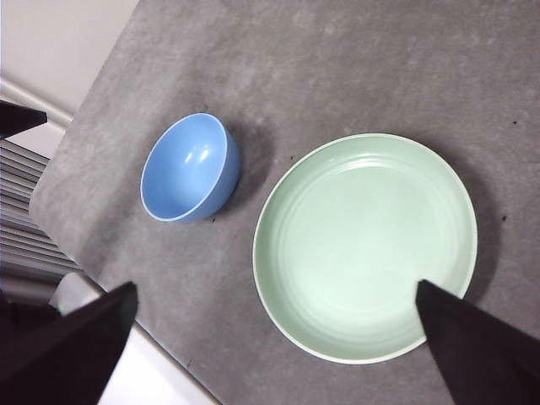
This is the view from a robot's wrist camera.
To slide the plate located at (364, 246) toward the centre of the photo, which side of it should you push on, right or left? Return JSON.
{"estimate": "right"}

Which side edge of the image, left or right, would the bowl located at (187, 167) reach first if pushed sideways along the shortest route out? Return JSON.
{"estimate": "left"}

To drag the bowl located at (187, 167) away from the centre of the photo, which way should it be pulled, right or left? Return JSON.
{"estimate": "left"}

